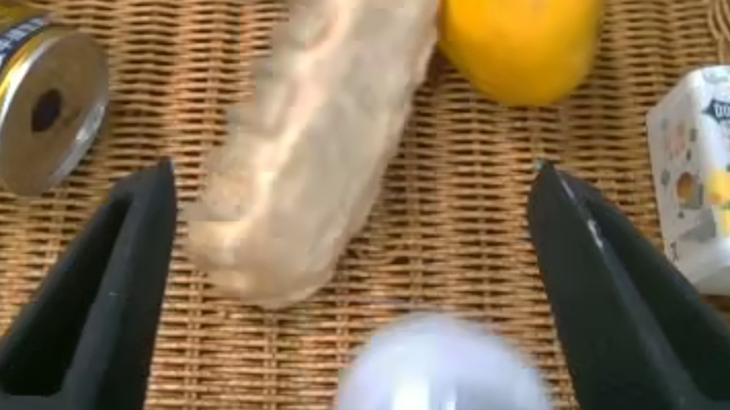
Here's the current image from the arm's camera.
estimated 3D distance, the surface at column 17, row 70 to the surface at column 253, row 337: 13 cm
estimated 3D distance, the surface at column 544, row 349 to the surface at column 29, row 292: 20 cm
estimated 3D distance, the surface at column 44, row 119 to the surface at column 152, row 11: 10 cm
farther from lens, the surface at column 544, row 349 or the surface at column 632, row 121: the surface at column 632, row 121
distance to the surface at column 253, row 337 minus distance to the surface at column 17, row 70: 4 cm
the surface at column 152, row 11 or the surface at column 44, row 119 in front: the surface at column 44, row 119
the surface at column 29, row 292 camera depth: 25 cm
